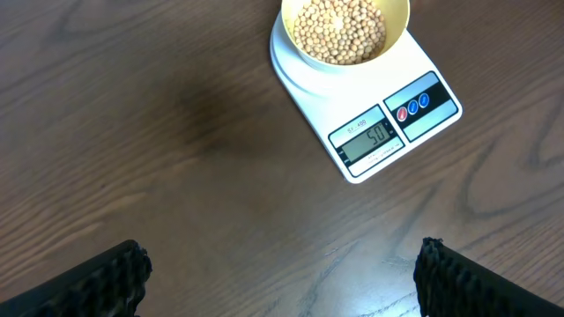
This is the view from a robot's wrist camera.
**Say the depth of the spot at pixel (409, 271). Give it in cm. Digits only.**
30.2

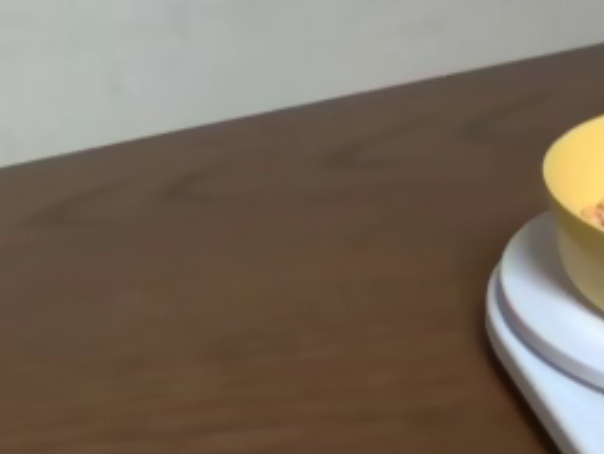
**Say the depth of the spot at pixel (1, 100). Give it in cm. Digits only.**
55.8

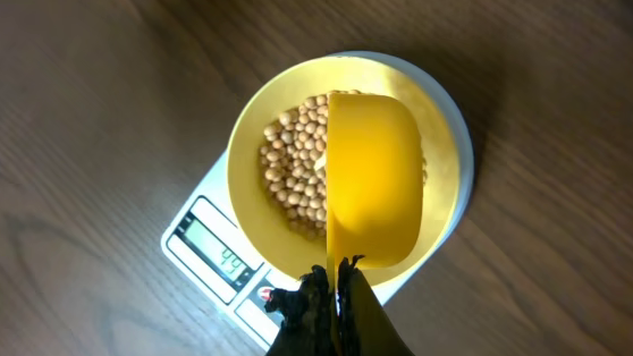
**Say the depth of the spot at pixel (497, 248). Give it in cm. Digits only.**
25.3

